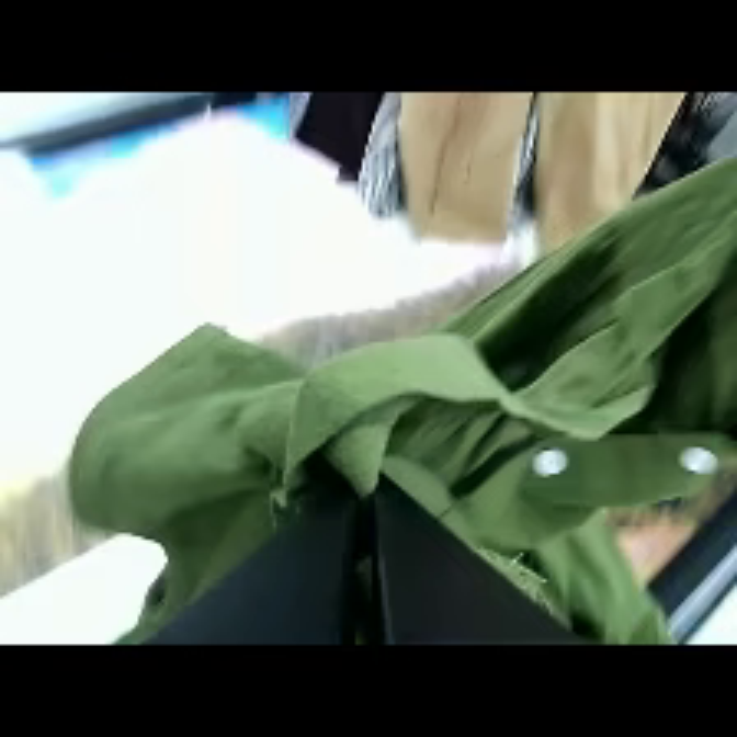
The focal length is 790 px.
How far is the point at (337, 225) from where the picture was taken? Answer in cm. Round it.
101 cm.
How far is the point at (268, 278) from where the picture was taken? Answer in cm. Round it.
92 cm.
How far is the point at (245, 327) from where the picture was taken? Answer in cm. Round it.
86 cm.
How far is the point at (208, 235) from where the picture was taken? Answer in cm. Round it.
94 cm.
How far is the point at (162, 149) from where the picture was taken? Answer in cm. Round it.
103 cm.
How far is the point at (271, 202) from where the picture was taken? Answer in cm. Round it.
101 cm.
